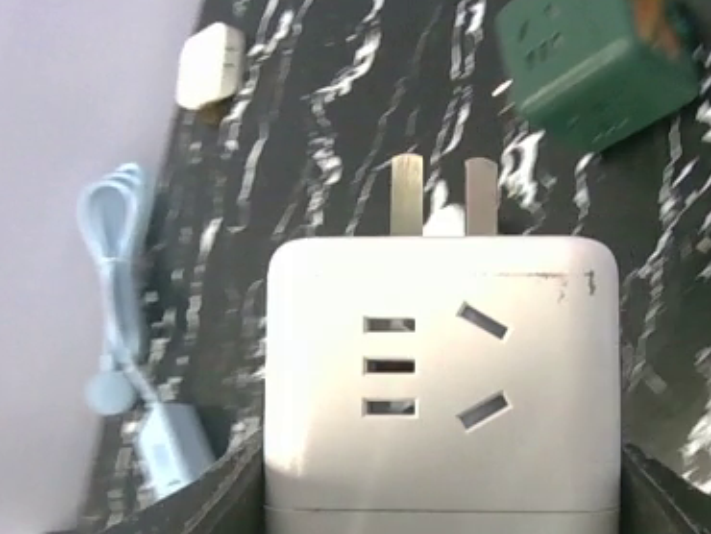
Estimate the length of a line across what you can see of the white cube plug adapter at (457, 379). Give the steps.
Actual span ≈ 5.5 cm
Endpoints: (265, 375), (617, 383)
Apparent span = √((617 − 265)² + (383 − 375)²) = 352 px
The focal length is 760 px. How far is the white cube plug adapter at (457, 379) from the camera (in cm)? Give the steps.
Distance = focal length × actual span / apparent span = 760 × 5.5 / 352 = 11.9 cm
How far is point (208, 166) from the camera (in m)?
0.585
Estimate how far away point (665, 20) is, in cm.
29.3
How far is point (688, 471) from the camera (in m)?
0.293
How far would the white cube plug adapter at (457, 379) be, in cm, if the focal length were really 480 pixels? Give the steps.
Distance = focal length × actual span / apparent span = 480 × 5.5 / 352 = 7.5 cm
